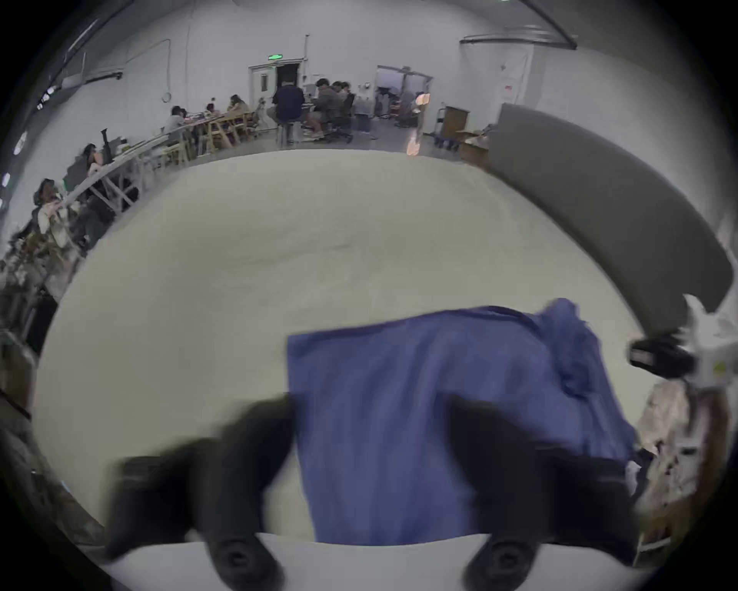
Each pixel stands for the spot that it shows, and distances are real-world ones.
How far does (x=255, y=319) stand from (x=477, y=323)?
34.0 centimetres

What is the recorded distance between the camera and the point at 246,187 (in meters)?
0.603

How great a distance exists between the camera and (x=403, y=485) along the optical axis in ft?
0.559

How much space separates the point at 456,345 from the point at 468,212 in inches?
19.86

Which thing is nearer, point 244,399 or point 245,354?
point 244,399

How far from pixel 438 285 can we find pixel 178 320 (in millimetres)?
456

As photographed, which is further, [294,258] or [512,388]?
[294,258]

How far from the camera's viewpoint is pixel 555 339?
1.010 feet

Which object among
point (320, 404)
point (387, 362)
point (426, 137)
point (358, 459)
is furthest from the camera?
point (426, 137)

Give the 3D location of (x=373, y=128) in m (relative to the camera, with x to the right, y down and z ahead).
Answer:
(0.105, -4.393, 4.652)

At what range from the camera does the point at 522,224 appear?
640 millimetres

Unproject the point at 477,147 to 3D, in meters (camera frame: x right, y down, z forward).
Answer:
(2.164, -2.983, 3.394)

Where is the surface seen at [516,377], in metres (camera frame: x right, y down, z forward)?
(0.214, 0.119, 0.259)

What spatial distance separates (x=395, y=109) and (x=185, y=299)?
7.885 m

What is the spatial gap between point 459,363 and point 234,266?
41.2cm

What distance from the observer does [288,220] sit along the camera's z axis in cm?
47.4

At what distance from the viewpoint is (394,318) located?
318mm

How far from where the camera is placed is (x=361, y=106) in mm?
4504

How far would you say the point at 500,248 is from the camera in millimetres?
495

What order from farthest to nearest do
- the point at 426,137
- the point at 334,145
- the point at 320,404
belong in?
1. the point at 426,137
2. the point at 334,145
3. the point at 320,404

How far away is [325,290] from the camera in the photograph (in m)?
0.343

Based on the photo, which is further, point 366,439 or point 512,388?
point 512,388

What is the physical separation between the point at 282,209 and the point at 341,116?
12.497 ft
